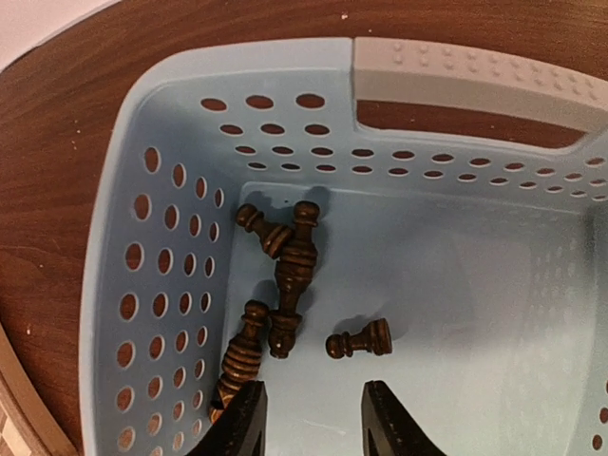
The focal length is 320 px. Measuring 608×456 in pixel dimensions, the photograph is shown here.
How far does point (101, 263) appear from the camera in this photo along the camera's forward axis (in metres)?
0.072

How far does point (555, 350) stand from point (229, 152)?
17.8cm

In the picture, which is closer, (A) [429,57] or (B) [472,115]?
(A) [429,57]

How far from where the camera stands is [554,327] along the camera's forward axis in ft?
0.396

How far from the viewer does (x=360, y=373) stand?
0.133 m

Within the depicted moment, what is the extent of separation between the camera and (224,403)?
12.4 centimetres

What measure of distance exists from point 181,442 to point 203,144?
0.396 ft

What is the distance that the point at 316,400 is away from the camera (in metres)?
0.133

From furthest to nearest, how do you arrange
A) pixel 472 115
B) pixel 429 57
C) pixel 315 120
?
pixel 472 115
pixel 315 120
pixel 429 57

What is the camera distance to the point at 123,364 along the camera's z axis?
0.080 meters

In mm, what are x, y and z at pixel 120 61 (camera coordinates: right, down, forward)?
(-143, -124, 194)

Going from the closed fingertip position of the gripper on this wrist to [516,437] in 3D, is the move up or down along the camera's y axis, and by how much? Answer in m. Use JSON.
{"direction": "down", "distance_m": 0.052}

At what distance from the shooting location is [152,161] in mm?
90

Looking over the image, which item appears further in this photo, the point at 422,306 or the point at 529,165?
the point at 422,306

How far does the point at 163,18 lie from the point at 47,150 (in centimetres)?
13.8

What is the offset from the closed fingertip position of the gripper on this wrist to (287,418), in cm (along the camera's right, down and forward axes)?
(-1.2, 3.7, 4.1)

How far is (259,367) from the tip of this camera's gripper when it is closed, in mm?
49

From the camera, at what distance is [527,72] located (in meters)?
0.063

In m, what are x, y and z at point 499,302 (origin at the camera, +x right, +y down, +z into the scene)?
(0.088, 0.036, 0.128)

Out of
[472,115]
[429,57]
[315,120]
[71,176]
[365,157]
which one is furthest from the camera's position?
[71,176]

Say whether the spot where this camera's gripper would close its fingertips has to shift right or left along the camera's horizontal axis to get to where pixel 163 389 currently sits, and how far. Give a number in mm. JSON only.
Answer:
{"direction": "left", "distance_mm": 54}

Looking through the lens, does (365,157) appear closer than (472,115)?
Yes

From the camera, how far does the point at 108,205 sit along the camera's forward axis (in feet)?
0.244

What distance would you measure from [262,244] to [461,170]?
0.088 meters

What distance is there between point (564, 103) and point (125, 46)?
27.2 cm

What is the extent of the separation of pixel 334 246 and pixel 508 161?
82mm

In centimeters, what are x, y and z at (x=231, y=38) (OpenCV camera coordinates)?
(-4.9, -12.0, 17.9)
